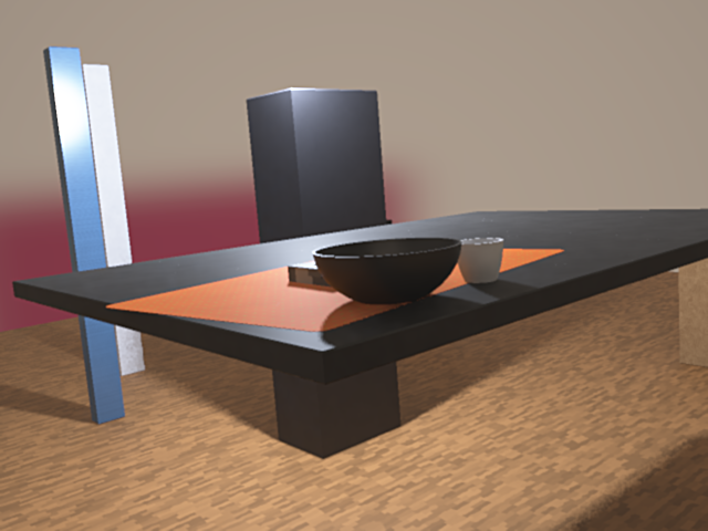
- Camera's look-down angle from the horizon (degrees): 8
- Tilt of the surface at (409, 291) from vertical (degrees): 48
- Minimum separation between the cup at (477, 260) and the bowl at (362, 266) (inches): 1.1
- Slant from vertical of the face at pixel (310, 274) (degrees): 1
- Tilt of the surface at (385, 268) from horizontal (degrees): 73
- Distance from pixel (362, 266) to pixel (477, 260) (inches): 7.5
